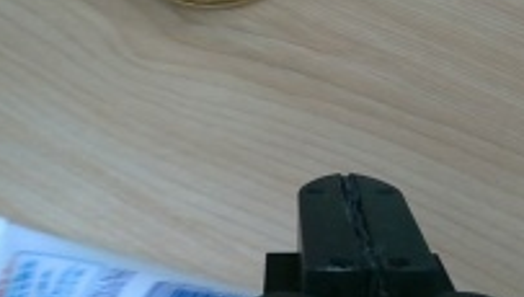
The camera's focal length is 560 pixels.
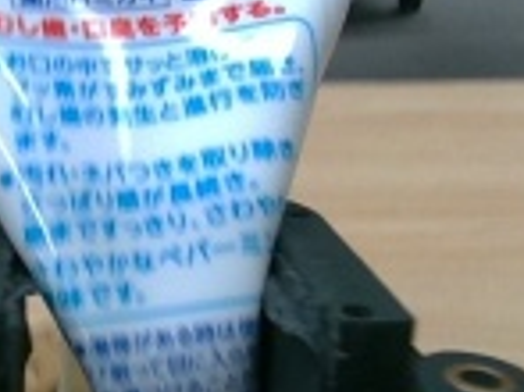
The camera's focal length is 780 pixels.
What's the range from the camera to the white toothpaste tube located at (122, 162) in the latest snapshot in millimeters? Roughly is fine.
84
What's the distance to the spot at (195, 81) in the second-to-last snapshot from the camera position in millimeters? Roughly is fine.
215
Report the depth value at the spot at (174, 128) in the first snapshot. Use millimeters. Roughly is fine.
203
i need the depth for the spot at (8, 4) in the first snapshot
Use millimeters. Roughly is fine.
247
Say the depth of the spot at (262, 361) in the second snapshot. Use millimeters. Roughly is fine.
89
